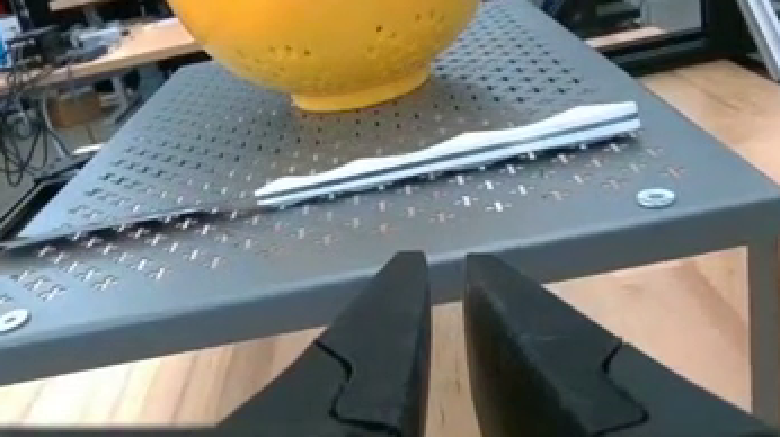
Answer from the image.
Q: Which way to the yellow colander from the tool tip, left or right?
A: left
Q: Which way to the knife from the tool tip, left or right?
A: right
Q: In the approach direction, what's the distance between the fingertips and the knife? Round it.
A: About 12 cm along the axis.
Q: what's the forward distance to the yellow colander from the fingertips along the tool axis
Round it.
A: Estimated 17 cm.
